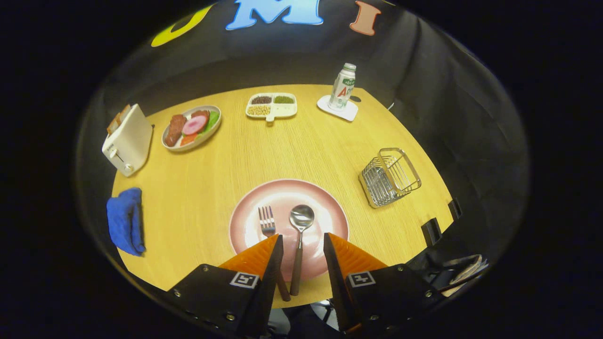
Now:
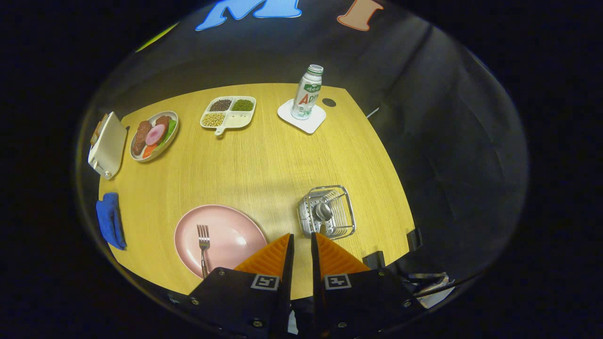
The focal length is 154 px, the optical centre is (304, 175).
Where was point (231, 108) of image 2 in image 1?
[273, 102]
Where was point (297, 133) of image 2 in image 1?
[339, 121]
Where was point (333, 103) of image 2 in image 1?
[359, 99]
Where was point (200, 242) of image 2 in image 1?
[262, 226]
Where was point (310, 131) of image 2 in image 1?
[350, 119]
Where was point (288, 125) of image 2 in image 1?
[330, 115]
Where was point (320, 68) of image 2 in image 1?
[354, 66]
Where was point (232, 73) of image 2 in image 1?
[263, 74]
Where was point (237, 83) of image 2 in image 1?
[270, 84]
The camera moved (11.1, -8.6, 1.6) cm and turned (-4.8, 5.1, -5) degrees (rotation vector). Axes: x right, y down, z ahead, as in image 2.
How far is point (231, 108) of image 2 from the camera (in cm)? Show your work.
Same point in image 1: (273, 102)
Lens distortion: too large to triangulate
Depth by eye ≈ 41.0 cm
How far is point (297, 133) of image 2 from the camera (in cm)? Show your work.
Same point in image 1: (339, 121)
Lens distortion: too large to triangulate
Depth by eye ≈ 43.4 cm
